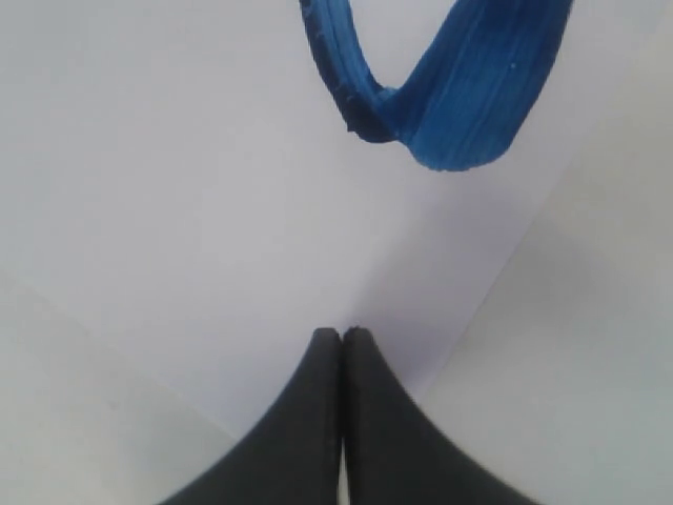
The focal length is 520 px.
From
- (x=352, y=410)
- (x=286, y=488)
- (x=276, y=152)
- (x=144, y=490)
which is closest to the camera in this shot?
(x=286, y=488)

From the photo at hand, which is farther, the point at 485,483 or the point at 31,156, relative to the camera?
the point at 31,156

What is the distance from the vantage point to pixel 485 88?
0.14 meters

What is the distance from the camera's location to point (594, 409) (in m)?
0.12

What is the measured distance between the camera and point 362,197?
0.461 feet

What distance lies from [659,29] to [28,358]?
0.19m

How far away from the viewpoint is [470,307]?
0.13 m

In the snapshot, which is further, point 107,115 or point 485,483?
point 107,115

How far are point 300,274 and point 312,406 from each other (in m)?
0.06

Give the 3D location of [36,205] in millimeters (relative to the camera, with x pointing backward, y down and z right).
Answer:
(-144, -6, -82)

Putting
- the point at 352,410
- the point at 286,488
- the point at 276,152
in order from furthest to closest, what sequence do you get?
the point at 276,152
the point at 352,410
the point at 286,488

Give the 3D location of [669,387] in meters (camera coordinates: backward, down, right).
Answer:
(-0.125, 0.038, 0.080)

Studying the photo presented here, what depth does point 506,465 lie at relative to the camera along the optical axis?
122mm

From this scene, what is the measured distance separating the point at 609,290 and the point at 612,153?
37mm

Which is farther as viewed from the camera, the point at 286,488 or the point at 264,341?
the point at 264,341

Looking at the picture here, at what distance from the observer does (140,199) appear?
0.471 feet

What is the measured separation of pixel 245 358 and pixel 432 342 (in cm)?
4.7

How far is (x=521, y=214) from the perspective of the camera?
0.14 metres

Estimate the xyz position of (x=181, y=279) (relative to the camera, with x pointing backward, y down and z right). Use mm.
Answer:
(-137, 13, -41)

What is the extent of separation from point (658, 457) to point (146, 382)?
0.12 meters

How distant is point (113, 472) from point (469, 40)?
0.14 metres

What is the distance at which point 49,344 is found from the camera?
0.13 m

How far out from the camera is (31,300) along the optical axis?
0.452 feet
